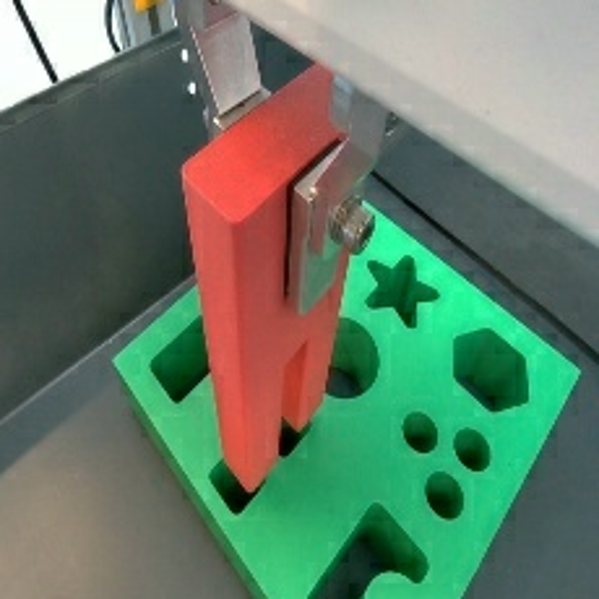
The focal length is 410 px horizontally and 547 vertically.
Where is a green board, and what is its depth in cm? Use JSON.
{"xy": [373, 522], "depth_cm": 25.1}
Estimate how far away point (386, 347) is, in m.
0.286
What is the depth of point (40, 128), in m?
0.275
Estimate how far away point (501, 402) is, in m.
0.304
